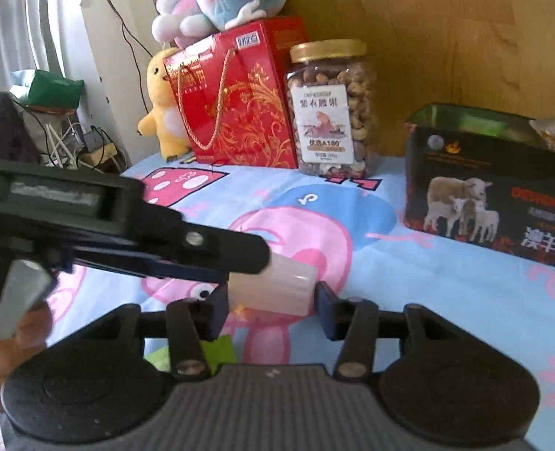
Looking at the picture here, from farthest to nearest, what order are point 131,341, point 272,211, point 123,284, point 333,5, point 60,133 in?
point 60,133 → point 333,5 → point 272,211 → point 123,284 → point 131,341

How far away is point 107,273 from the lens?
0.222m

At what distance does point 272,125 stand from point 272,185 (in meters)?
0.077

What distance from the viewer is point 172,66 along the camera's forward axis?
1.106 feet

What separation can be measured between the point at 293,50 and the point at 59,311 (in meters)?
0.350

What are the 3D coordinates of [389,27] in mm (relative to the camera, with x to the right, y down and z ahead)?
(145, -253, 263)

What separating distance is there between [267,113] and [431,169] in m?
0.209

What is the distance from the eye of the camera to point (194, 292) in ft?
0.603

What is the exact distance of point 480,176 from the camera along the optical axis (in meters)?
0.137

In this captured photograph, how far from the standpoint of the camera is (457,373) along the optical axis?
47 millimetres

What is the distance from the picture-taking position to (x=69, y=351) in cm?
4.9

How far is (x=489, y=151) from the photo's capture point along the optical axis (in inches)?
4.94

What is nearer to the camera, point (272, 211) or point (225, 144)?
point (272, 211)

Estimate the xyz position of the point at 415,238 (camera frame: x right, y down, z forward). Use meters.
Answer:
(0.100, 0.010, 0.182)

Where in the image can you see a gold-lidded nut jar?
[333, 109]

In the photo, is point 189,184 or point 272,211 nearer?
point 272,211

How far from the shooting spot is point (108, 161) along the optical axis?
55.1 centimetres

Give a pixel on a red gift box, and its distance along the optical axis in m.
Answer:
(238, 94), 0.309 m

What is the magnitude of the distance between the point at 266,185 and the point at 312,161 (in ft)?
0.187
